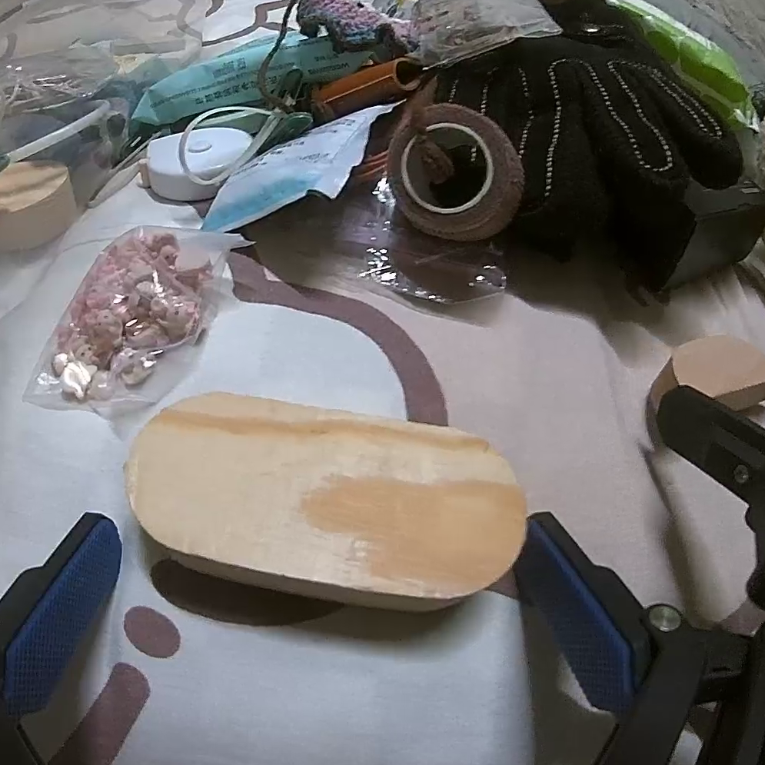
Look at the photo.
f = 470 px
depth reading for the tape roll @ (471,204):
12.9 cm
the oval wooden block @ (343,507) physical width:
3.9 cm
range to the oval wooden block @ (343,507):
9.0 cm
